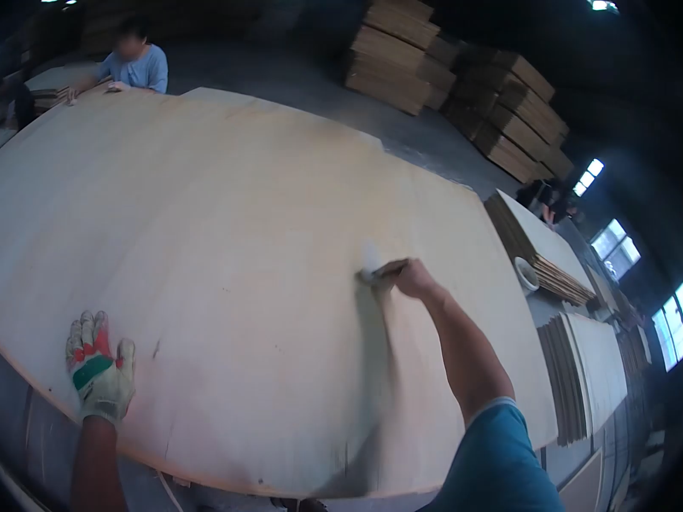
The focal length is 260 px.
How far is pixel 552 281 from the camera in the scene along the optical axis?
233.7 centimetres

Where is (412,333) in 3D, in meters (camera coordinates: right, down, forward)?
(0.161, 0.175, 0.558)

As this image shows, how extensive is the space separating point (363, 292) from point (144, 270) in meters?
0.474

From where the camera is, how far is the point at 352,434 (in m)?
0.373

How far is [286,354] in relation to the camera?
1.404 feet

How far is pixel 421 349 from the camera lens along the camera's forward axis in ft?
1.766

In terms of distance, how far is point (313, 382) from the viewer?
41.4cm

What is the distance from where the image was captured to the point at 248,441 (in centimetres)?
30.6

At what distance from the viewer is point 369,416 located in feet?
1.340

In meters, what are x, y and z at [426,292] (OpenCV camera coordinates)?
(0.164, 0.071, 0.483)

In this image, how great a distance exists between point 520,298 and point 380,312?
2.307ft

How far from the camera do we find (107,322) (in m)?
0.299

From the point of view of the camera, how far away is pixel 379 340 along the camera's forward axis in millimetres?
522

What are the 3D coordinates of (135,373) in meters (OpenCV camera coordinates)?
(-0.325, 0.193, 0.289)

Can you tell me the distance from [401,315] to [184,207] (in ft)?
1.798
